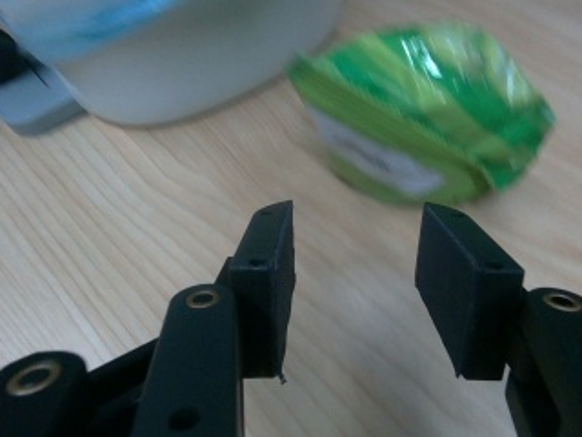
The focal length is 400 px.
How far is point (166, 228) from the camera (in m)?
0.174
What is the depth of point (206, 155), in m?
0.199
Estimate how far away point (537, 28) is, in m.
0.276
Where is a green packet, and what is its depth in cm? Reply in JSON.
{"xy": [431, 113], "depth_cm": 14.5}
